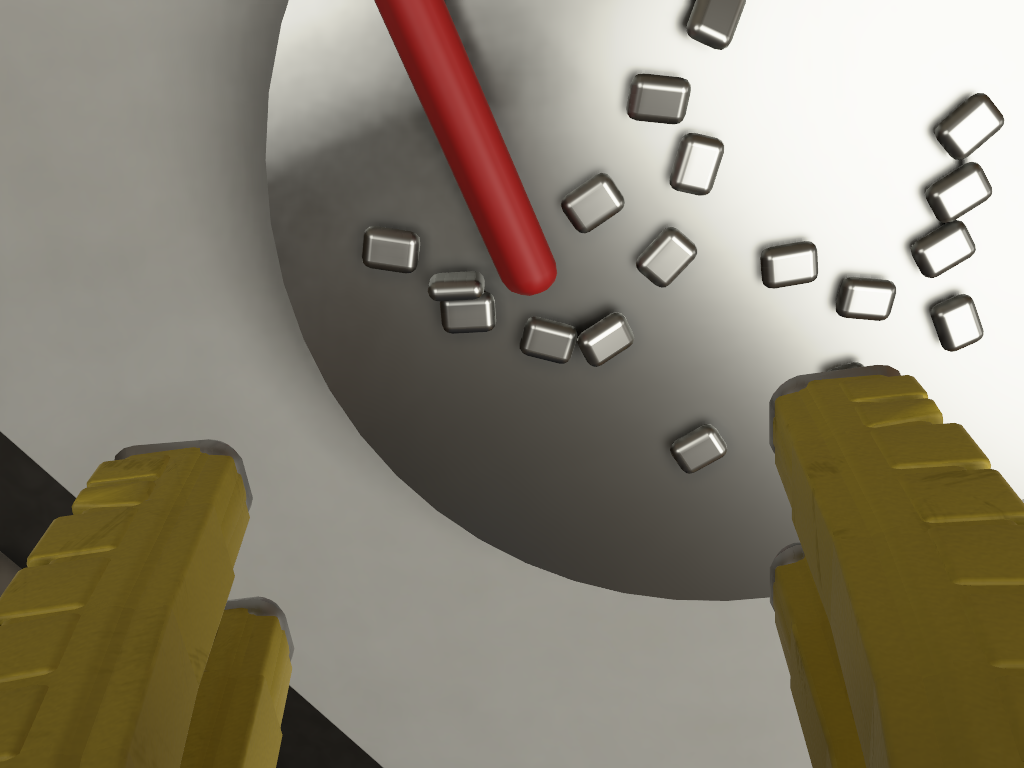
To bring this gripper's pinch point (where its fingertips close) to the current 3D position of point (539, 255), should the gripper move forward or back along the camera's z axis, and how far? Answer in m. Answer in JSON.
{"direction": "forward", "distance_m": 0.249}

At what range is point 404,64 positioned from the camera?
0.374 meters

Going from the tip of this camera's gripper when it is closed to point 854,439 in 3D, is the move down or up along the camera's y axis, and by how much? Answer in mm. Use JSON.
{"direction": "up", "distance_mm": 18}

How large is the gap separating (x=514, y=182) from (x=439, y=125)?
0.038 m

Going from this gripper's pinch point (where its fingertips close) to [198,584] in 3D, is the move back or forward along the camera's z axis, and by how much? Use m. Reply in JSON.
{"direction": "back", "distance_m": 0.031}

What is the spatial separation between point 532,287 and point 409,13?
120mm

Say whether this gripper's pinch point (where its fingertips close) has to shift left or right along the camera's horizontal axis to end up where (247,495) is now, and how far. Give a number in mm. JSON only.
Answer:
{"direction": "left", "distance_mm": 42}

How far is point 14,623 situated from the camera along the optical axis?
0.101 metres

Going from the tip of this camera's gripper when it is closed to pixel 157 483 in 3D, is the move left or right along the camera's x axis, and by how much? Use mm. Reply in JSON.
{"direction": "left", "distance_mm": 50}

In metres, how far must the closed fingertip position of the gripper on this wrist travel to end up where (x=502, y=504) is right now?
0.344

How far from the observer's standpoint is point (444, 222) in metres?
0.424

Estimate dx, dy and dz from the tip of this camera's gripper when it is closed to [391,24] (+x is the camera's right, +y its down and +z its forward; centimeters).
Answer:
(-4.8, -16.7, 21.9)

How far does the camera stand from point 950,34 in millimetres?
390

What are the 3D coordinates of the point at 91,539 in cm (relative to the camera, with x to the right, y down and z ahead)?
(-5.3, 2.0, 11.6)

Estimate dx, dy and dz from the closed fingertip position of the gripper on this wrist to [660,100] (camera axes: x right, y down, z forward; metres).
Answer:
(0.062, -0.144, 0.244)

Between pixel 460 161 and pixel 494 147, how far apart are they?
15 millimetres

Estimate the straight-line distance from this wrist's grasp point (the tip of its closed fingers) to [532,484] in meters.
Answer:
0.338

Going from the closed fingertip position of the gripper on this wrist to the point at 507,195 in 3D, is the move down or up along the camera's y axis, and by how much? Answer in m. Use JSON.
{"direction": "up", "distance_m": 0.103}

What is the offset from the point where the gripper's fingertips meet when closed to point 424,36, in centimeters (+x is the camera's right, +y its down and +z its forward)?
(-3.5, -16.0, 21.2)

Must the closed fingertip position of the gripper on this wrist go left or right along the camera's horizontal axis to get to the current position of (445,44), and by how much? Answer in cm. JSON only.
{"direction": "left", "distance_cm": 2.7}
